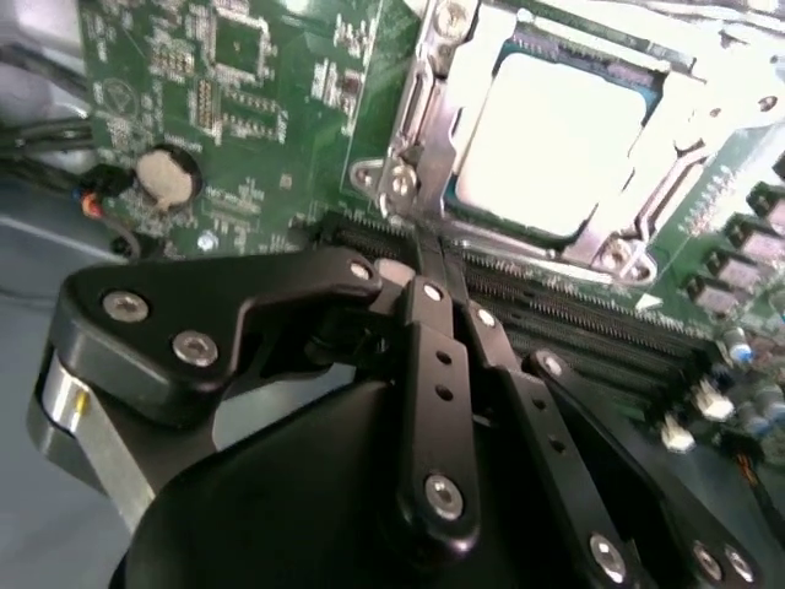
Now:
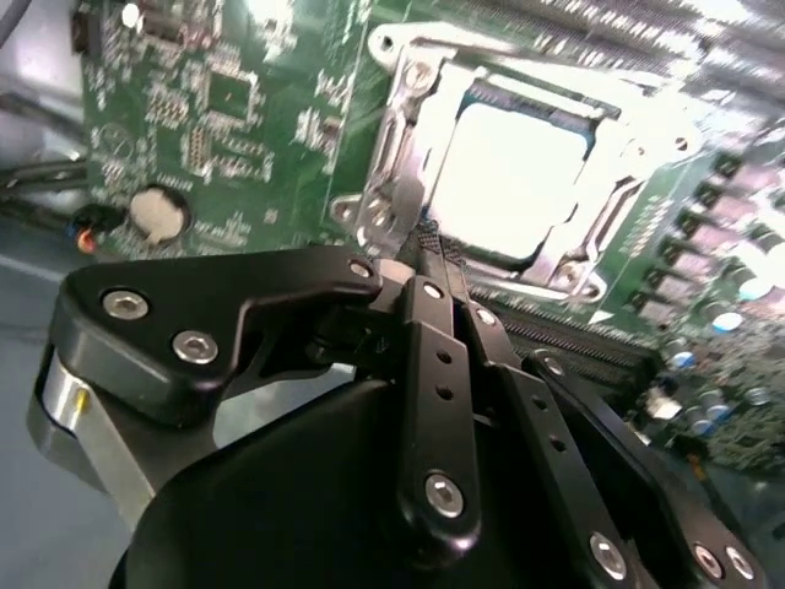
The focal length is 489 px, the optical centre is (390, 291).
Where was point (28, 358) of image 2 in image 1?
[35, 327]
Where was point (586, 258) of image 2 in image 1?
[639, 236]
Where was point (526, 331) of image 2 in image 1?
[565, 315]
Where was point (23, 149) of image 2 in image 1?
[30, 105]
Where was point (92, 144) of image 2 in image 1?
[96, 100]
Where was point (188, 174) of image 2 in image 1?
[197, 134]
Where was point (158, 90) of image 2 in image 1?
[162, 39]
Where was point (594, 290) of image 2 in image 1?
[644, 272]
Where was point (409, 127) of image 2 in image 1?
[438, 81]
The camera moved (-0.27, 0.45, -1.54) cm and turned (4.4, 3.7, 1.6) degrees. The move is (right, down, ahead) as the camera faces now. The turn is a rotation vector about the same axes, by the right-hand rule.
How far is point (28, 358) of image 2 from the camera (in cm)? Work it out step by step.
Match in image 1: (35, 327)
Lens distortion: small
Corrected for the turn = (35, 327) rotated by (-4.4, -3.7, -1.6) degrees = (-18, 379)
Parallax in x = -18 - 28 = -46 px
Pixels from centre = -18 - 390 = -408 px
Depth = (focal length · move right - pixels from centre · move ahead) / parallax = (489 · (-0.27) - (-408) · (-1.54)) / (-46) = (-132.03 - 628.32) / (-46) = -760.35 / (-46) = 16.5 cm
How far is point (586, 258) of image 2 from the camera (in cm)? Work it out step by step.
Match in image 1: (639, 236)
Lens distortion: small
Corrected for the turn = (639, 236) rotated by (-4.4, -3.7, -1.6) degrees = (598, 269)
Parallax in x = 598 - 586 = 12 px
Pixels from centre = 598 - 390 = 208 px
Depth = (focal length · move right - pixels from centre · move ahead) / parallax = (489 · (-0.27) - 208 · (-1.54)) / 12 = (-132.03 - (-320.32)) / 12 = 188.29 / 12 = 15.7 cm
